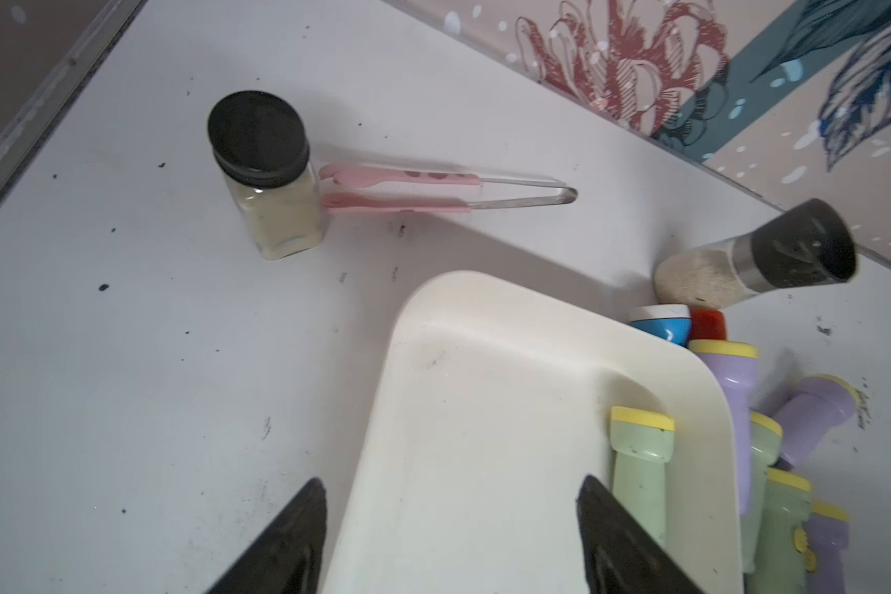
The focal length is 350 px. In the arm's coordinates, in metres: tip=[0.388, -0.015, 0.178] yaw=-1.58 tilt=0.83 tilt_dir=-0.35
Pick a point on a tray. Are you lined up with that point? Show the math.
Tray: pixel (466, 410)
Where the gripper would land, going straight down: (372, 443)
Error right in the image ≈ 0.069 m
Error up in the image ≈ 0.021 m
Image right, in the arm's axes = (cos(yaw), sin(yaw)) = (cos(-1.58), sin(-1.58)) = (-0.009, -1.000)
Image up, in the arm's axes = (-sin(yaw), cos(yaw)) = (1.000, -0.009)
Move = error right × image right + error up × image up = 0.069 × (-0.009, -1.000) + 0.021 × (1.000, -0.009) = (0.020, -0.069) m
New position = tip + move = (0.388, -0.015) + (0.020, -0.069) = (0.408, -0.084) m
Distance to move = √(0.020² + (-0.069)²) = 0.072 m
Lined up (within 0.02 m)? 0.072 ≥ 0.02, so no
